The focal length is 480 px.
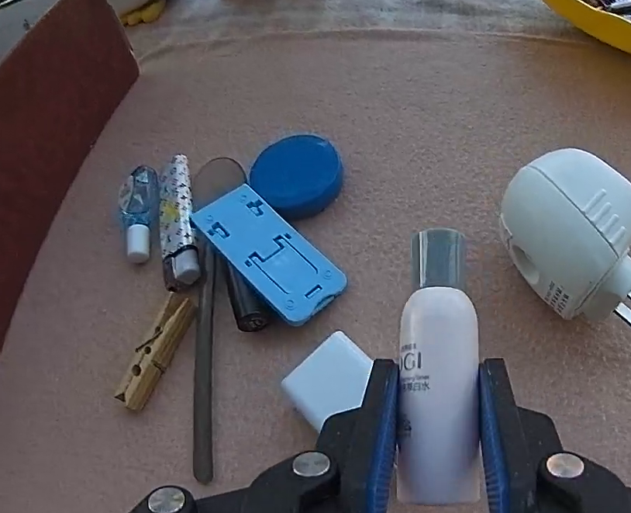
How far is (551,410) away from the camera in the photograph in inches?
6.71

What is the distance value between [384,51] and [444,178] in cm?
12.3

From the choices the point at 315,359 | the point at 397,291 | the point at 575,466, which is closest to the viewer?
the point at 575,466

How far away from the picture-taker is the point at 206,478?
0.188m

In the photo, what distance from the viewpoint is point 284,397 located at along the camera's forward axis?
0.201 metres

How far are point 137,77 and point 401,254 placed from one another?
27.4 centimetres

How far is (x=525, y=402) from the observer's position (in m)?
0.175

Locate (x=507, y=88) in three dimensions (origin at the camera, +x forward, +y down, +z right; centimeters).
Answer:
(26.6, -10.5, 11.5)

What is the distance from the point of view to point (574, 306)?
6.40 inches

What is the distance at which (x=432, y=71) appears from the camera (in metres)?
0.287

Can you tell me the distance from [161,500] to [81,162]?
11.76 inches

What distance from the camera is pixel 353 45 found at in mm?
317

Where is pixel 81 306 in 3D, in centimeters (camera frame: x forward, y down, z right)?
(25.1, 2.8, -13.7)

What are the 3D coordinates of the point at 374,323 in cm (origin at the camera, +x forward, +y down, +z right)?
(20.9, 2.9, 2.5)

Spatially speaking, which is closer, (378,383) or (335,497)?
(335,497)

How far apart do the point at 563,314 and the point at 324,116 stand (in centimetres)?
18.1

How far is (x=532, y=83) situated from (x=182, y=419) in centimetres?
27.6

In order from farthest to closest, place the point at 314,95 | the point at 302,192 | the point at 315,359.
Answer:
the point at 314,95
the point at 302,192
the point at 315,359

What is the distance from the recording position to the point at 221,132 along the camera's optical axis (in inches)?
11.62

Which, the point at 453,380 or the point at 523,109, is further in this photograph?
the point at 523,109

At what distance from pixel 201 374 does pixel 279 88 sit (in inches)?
7.48

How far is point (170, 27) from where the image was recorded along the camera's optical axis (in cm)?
39.6

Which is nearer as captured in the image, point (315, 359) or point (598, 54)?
point (315, 359)
